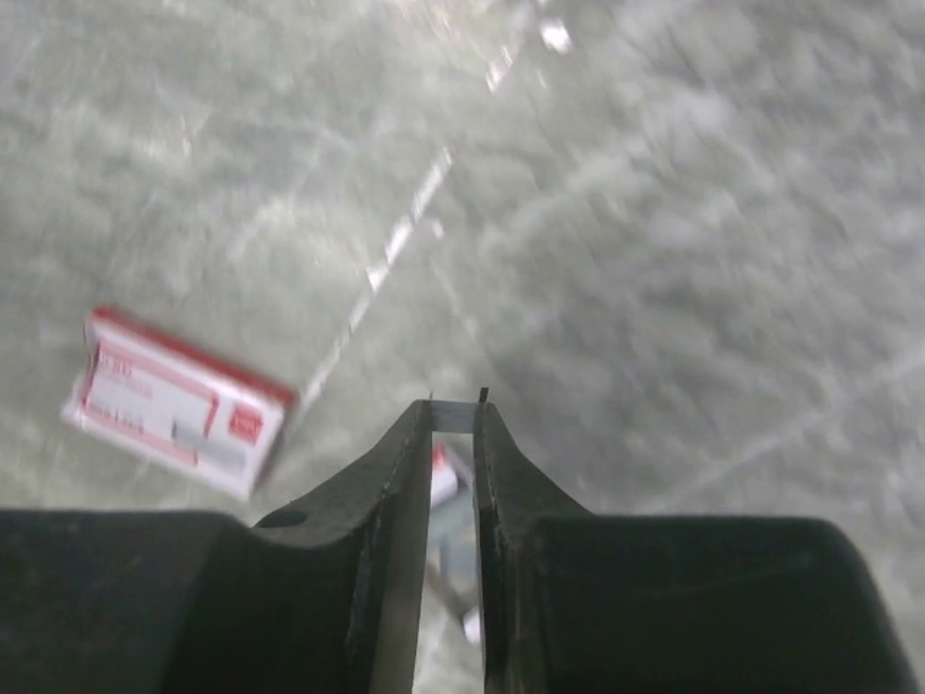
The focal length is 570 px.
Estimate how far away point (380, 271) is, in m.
0.17
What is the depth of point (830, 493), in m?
0.19
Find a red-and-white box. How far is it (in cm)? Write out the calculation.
Location: (155, 396)
Endpoints: (90, 365), (270, 447)
Span in the image = √((270 − 90)² + (447 − 365)²) = 198 px
Actual span ≈ 6.2 cm
Distance = focal length × actual span / span in the image = 570 × 6.2 / 198 = 17.8 cm
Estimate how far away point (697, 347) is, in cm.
17.6
